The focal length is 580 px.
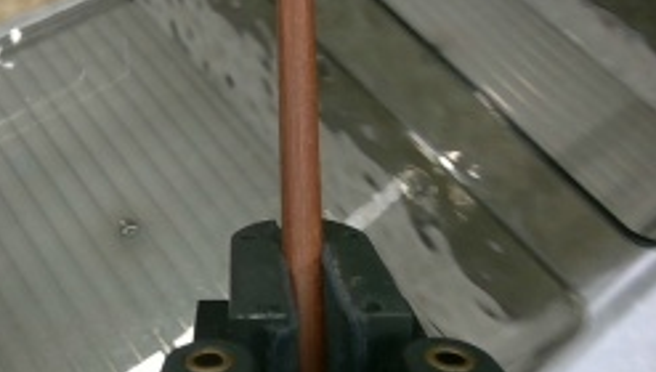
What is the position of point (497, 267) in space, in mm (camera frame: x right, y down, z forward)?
(52, 25, 186)

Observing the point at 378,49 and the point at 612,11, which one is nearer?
the point at 378,49

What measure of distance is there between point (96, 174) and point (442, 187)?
145 millimetres

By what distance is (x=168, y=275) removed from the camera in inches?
8.78

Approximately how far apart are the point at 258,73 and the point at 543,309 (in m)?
0.139

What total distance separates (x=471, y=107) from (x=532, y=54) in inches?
5.70

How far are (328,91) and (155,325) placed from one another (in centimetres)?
10.8

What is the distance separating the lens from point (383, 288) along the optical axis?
84 millimetres

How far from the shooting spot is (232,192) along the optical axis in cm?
24.9

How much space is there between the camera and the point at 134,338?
0.206 metres

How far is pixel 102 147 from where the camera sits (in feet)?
0.816

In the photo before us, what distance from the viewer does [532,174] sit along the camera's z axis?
19.8cm

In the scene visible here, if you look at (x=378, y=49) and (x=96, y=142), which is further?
(x=96, y=142)

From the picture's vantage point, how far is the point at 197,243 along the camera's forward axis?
23.3 cm

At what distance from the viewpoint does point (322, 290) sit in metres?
0.094

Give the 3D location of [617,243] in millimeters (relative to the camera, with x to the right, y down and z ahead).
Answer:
(86, 18, 186)

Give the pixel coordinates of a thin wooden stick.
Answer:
[296, 110]

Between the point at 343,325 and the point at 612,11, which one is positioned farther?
the point at 612,11
